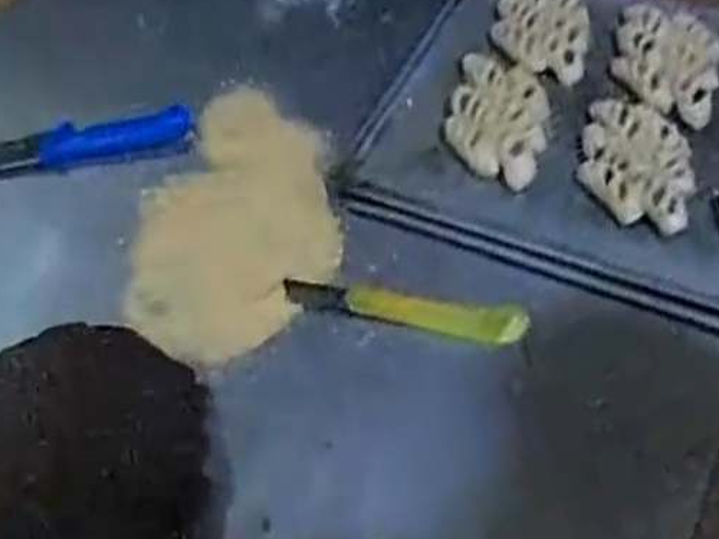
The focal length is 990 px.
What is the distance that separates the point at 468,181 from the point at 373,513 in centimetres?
26.5

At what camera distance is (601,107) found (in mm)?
806

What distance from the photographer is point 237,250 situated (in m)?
0.778

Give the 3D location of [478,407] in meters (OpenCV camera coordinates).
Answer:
(0.084, 0.097, 0.702)

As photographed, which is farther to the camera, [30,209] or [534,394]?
[30,209]

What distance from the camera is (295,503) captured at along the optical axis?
0.672 m

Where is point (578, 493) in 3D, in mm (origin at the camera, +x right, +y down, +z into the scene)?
(147, 150, 671)

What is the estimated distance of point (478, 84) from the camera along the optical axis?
0.796 metres

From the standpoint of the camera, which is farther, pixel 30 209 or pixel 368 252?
pixel 30 209

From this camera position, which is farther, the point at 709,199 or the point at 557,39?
the point at 557,39

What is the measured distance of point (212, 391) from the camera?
702 millimetres

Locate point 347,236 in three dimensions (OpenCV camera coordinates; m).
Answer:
(-0.010, -0.026, 0.773)

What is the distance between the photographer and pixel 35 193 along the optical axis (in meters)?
0.861

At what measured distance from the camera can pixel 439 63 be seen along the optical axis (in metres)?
0.890

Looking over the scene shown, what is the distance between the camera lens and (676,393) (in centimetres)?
68.5

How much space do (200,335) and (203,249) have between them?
0.222 feet

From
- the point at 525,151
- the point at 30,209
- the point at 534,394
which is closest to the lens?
the point at 534,394

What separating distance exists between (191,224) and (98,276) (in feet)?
0.378

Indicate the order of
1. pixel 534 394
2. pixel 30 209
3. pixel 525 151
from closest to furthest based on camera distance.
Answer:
1. pixel 534 394
2. pixel 525 151
3. pixel 30 209

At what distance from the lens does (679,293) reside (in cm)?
71.4

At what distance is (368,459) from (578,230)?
23.5cm

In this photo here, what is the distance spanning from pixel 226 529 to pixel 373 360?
15.9 centimetres
